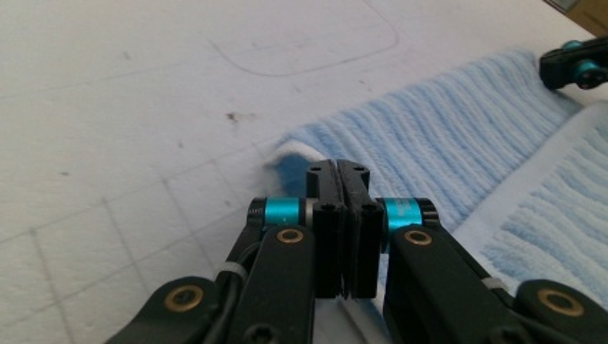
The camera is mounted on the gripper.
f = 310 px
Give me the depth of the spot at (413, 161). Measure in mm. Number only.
159
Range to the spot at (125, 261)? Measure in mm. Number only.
96
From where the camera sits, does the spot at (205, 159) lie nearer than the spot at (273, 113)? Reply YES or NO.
YES
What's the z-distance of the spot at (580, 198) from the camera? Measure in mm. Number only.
178
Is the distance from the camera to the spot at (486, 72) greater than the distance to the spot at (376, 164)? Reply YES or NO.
YES
